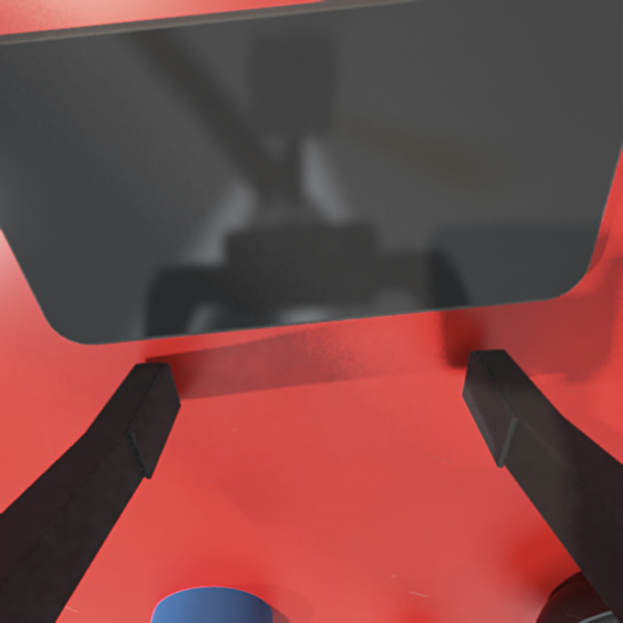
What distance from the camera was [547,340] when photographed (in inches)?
4.99

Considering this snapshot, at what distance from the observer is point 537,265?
4.11 inches

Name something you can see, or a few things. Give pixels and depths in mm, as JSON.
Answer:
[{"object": "phone", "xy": [307, 161], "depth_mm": 89}, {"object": "bowl", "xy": [576, 605], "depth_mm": 179}]

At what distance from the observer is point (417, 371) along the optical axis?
0.131 m

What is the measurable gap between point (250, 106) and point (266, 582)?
210 millimetres

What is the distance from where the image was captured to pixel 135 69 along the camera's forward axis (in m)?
0.079

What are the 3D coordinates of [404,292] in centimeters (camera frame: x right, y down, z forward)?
(2.6, -0.5, 10.7)

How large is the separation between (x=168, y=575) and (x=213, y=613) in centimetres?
2.8

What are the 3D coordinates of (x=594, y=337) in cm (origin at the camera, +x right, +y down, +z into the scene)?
(9.5, 0.9, 12.7)

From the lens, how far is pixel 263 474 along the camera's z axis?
6.00 inches

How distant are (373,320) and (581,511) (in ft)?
0.221

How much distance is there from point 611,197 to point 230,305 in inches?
4.31

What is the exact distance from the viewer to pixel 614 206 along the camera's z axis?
10.6 cm

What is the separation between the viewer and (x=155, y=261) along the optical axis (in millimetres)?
99

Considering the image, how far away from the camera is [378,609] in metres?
0.208
